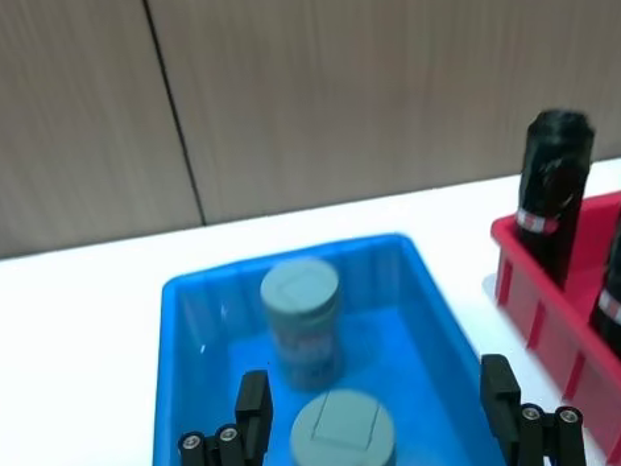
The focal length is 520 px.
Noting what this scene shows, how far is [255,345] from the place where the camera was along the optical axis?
1.273 feet

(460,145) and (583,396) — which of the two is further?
(460,145)

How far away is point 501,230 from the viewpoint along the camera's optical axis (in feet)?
1.21

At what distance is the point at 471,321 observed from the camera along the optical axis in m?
0.40

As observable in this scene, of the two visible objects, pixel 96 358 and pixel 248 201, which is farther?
pixel 248 201

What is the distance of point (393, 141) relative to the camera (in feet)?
1.68

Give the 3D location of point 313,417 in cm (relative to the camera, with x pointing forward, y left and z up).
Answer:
(24.7, -0.2, -8.6)

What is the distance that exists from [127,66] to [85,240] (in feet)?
0.59

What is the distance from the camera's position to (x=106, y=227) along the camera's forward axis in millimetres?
510

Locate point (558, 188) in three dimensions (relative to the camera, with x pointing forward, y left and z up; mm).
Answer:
(310, -154, 28)

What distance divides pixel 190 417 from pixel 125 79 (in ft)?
0.91

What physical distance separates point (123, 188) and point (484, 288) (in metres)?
0.33

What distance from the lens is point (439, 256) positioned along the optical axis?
46.3 cm

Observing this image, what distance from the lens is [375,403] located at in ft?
0.81

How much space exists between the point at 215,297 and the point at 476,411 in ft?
0.61

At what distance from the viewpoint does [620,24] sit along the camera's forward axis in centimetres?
47.5

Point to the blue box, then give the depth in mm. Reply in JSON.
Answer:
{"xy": [177, 350], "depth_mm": 315}

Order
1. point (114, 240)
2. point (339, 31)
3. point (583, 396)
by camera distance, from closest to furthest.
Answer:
point (583, 396), point (339, 31), point (114, 240)
